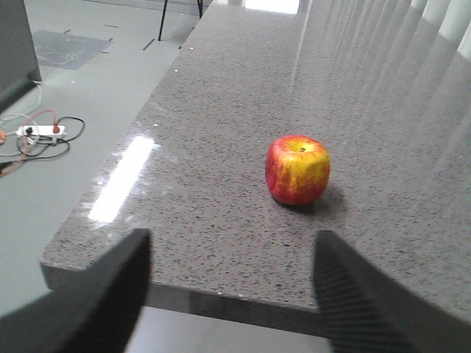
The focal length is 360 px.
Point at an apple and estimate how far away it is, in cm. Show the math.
Position in the image: (298, 159)
Edges: (297, 134), (297, 204)
Size in the image = 204 − 134 = 70 px
True size ≈ 7.8 cm
Depth = focal length × true size / size in the image = 360 × 7.8 / 70 = 40.1 cm
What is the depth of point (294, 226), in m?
0.383
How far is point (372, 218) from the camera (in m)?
0.406
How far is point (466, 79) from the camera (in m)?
0.781
